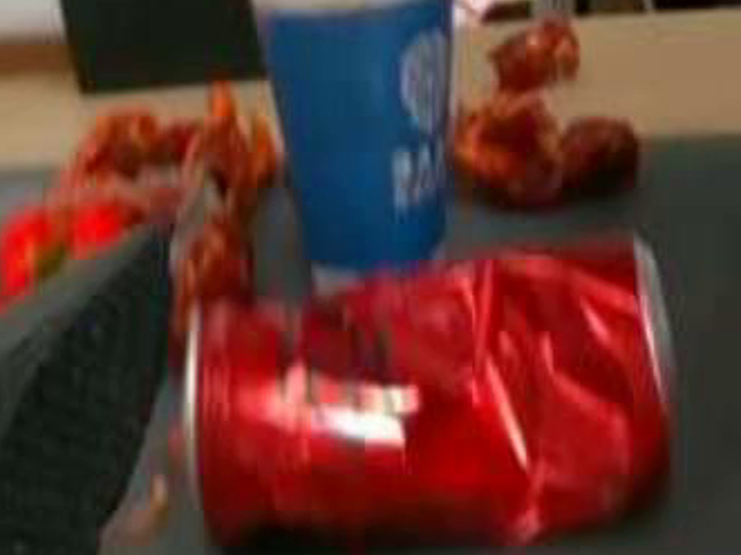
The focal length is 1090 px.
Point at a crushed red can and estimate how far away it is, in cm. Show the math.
Position in the image: (484, 399)
Opposite edges: (187, 427), (670, 381)
Span in pixels = √((670 - 187)² + (427 - 381)²) = 485 px
True span ≈ 13.8 cm
Distance from the camera = focal length · true span / span in pixels = 1090 · 13.8 / 485 = 31.0 cm
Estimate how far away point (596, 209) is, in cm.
51.0
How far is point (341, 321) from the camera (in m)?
0.316
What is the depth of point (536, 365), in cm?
31.0
